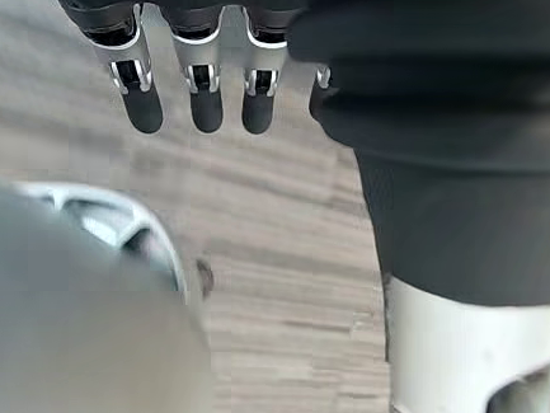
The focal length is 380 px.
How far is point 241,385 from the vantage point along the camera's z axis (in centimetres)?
68.3

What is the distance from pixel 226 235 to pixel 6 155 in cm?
33.6

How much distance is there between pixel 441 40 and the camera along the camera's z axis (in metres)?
0.050

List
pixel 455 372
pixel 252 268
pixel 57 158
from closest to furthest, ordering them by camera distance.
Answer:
1. pixel 455 372
2. pixel 57 158
3. pixel 252 268

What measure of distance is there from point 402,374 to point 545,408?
0.022 metres

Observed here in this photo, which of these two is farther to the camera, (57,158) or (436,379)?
(57,158)

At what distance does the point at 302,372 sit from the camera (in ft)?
2.394

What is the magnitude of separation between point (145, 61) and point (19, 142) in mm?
466

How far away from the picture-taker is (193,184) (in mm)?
594

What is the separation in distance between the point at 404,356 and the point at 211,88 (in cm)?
14.7

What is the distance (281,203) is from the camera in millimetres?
665

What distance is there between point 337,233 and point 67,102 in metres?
0.493

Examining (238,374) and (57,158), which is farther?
(238,374)

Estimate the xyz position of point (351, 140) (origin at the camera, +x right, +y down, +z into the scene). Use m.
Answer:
(0.012, -0.011, 0.065)

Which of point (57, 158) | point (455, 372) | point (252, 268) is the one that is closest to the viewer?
point (455, 372)

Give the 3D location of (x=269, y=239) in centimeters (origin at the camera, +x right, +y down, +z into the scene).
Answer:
(-1.0, 5.7, 66.4)

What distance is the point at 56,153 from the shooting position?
0.521 m

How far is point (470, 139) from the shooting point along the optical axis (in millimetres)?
52

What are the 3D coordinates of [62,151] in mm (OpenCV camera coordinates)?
(-304, -78, 525)

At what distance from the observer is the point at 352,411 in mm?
793

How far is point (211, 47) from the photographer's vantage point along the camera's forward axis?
0.513ft

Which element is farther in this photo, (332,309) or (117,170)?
(332,309)

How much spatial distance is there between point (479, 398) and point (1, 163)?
0.592m
